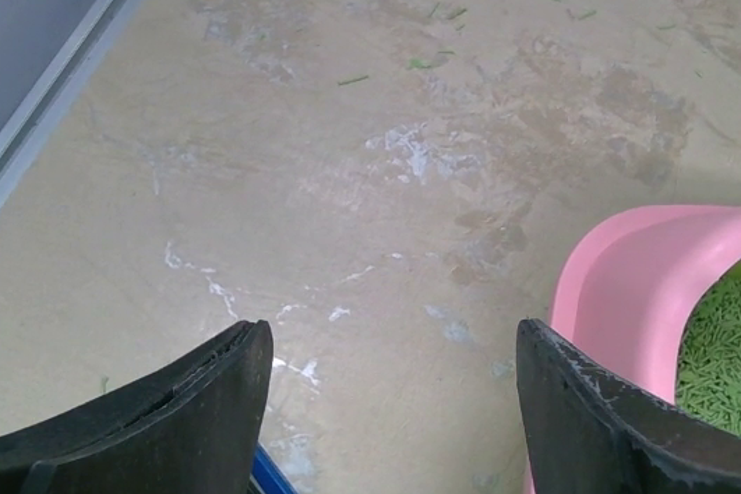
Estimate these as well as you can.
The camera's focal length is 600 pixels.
Forward gap along the gripper's axis between gripper tips and the litter box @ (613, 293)?
Answer:
8.1 cm
left/right distance from the fingertips to the litter box
Answer:
right 9.4 cm
